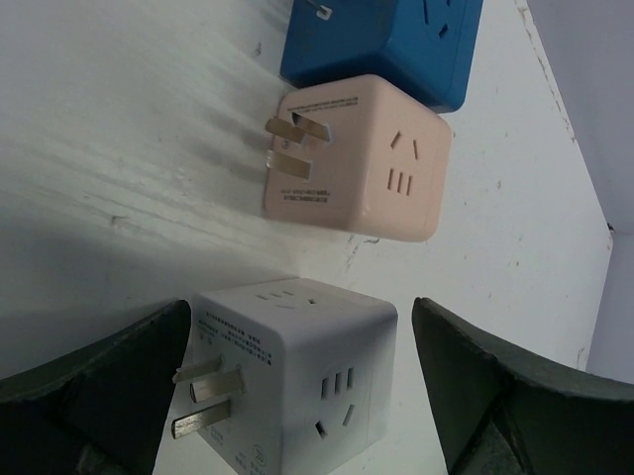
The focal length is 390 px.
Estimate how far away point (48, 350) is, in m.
0.121
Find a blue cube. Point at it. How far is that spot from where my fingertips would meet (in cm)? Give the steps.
Where the fingertips would meet: at (302, 304), depth ≈ 14.8 cm
Blue cube: at (417, 44), depth ≈ 13.9 cm
Ahead = object depth - fingertip depth = 13.9 - 14.8 = -0.9 cm
Right of the fingertips ≈ 4.2 cm
Down from the fingertips ≈ -9.6 cm
Total distance = sqrt(ahead^2 + right^2 + down^2) = sqrt((-0.9)^2 + 4.2^2 + (-9.6)^2) = 10.5 cm
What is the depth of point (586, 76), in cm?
45.4
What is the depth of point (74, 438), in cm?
7.9
